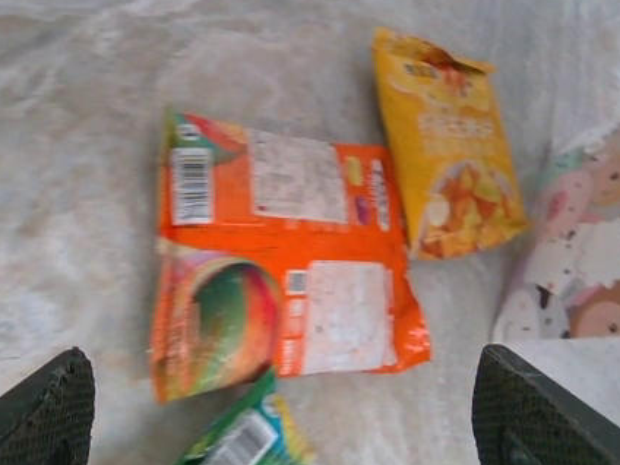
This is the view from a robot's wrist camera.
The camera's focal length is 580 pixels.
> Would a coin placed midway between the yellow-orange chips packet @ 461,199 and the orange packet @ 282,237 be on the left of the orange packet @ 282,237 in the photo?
no
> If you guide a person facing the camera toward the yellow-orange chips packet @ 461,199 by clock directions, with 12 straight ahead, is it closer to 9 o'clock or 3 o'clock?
9 o'clock
